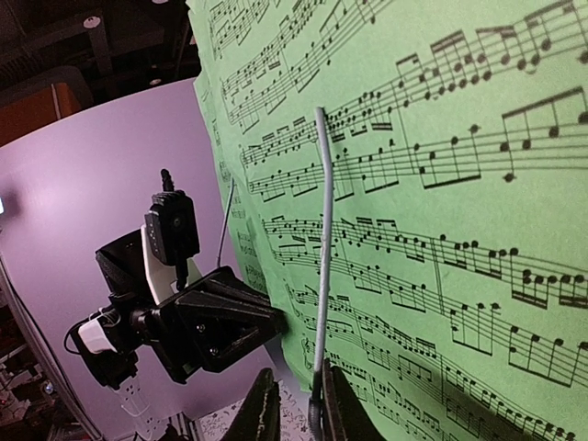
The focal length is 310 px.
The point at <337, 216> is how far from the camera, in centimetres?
Close to 11.8cm.

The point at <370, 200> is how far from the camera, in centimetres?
Close to 9.6cm.

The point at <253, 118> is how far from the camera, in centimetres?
Close to 15.1cm.

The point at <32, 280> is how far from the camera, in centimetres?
Close to 61.9cm.

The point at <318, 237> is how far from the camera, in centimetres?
Close to 13.7cm.

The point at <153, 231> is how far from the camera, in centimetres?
Close to 21.8cm.

